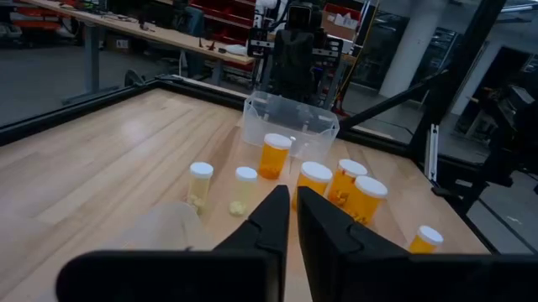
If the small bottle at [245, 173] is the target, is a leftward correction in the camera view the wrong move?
No
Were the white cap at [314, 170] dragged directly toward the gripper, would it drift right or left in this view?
Left
